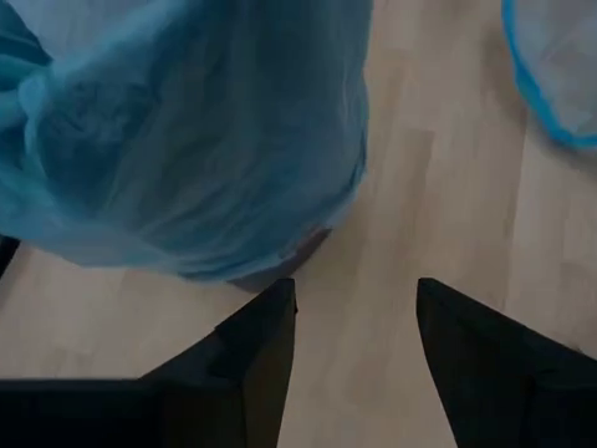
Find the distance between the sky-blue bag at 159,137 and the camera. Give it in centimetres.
12.4 cm
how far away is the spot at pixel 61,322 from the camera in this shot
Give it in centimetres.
39.2 cm
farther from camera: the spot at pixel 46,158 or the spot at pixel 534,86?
the spot at pixel 534,86
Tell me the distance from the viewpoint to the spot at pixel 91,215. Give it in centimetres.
12.3 cm
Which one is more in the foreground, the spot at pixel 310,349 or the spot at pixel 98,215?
the spot at pixel 98,215
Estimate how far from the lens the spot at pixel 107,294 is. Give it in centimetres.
39.5 cm
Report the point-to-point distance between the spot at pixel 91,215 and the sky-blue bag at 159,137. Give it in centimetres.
3.1 cm
